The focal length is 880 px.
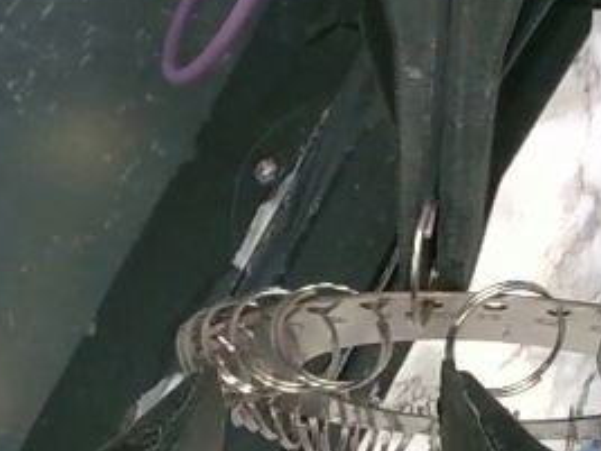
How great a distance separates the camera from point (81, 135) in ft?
1.61

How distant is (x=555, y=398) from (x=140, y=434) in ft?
0.91

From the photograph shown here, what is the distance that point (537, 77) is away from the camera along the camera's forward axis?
0.591 ft

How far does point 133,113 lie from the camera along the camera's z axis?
0.48 meters

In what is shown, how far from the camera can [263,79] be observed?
1.513 ft

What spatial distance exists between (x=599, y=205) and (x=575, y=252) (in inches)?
0.95

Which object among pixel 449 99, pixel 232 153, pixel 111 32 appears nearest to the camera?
pixel 449 99

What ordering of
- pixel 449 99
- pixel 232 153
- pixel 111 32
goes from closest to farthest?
pixel 449 99 → pixel 232 153 → pixel 111 32

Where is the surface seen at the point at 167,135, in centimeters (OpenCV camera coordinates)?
(-6.9, -4.6, 47.1)

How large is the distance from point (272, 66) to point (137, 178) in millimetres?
91

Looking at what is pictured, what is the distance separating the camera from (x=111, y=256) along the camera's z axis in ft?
1.50

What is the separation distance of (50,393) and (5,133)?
157 millimetres

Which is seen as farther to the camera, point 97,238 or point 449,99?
point 97,238

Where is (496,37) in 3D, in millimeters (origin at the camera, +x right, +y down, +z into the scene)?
(32, -30, 142)

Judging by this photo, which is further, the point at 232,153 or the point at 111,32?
the point at 111,32

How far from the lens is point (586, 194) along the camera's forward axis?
15.10 inches

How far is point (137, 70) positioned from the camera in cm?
49.3

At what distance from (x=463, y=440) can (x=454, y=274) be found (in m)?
0.04

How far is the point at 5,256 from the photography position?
0.48 metres

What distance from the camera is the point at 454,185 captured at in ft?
0.48

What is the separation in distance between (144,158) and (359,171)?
12.0 cm

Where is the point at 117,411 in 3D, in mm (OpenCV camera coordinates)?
(-88, 90, 427)
